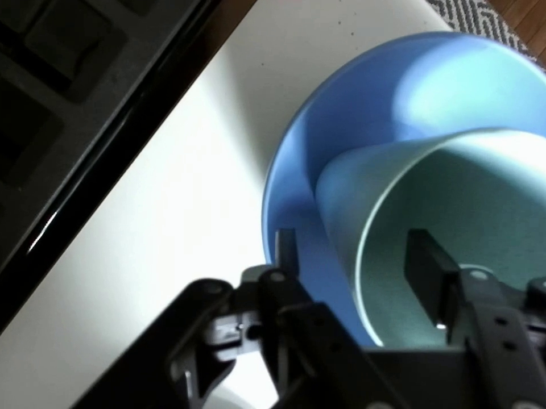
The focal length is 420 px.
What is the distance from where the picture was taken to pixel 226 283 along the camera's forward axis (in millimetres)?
122

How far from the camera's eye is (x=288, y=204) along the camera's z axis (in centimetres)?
23.8

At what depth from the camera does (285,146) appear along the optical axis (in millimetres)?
186

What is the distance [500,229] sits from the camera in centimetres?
18.2

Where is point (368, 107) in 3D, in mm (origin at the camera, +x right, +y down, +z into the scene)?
(55, -56, 240)

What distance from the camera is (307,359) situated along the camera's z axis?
3.37 inches

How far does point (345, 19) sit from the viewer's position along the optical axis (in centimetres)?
24.1

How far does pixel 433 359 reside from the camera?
0.093m

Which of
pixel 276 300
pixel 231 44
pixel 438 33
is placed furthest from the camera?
pixel 231 44

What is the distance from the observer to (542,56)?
1223 millimetres

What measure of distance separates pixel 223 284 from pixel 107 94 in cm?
12.8

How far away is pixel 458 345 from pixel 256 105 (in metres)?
0.175

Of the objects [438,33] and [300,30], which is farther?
[300,30]

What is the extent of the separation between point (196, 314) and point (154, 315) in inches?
6.79

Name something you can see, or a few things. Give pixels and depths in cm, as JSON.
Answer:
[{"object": "cup", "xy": [525, 205], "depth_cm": 17.0}, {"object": "bowl", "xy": [349, 103], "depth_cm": 22.7}]

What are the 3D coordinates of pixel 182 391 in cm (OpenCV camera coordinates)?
(-2.0, 4.1, 9.1)

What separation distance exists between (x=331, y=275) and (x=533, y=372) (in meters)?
0.182

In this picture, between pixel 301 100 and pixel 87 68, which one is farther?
pixel 301 100
